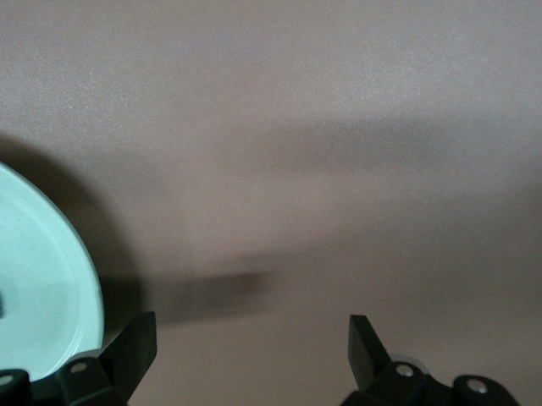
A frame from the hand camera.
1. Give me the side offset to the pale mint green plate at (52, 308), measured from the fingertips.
12.5 cm left
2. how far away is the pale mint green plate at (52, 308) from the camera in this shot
19.9 cm
